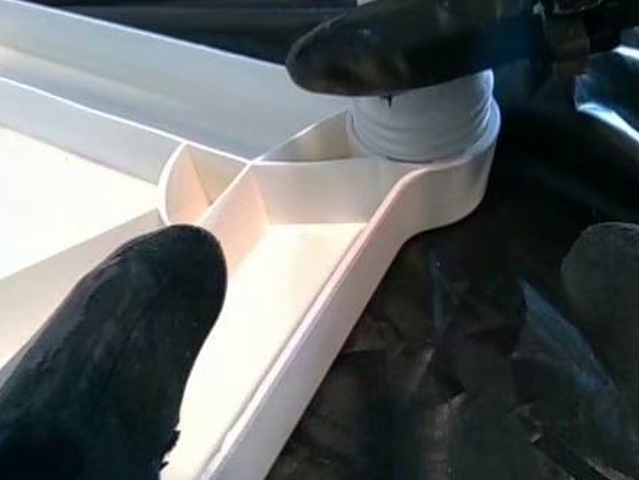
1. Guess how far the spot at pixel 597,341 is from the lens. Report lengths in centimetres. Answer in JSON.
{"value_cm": 9.0}
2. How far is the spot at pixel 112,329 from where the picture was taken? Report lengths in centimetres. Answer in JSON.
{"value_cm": 6.7}
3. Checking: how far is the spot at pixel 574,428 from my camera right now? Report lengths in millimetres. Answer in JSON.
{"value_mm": 133}
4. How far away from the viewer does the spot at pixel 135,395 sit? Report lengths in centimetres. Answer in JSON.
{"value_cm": 6.9}
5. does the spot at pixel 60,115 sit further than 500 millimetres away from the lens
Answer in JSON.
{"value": false}
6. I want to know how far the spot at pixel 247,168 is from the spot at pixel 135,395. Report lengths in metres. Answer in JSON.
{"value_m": 0.103}
